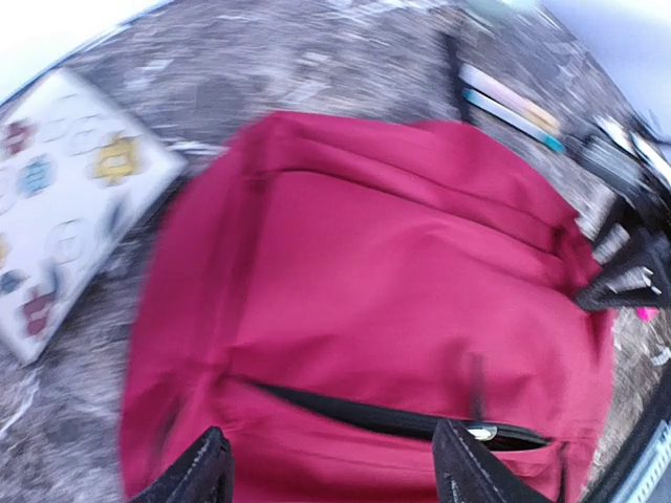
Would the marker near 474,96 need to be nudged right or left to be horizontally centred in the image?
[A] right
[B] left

B

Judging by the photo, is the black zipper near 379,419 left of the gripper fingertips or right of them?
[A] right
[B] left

A

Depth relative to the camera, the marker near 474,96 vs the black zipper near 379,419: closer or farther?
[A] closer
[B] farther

B

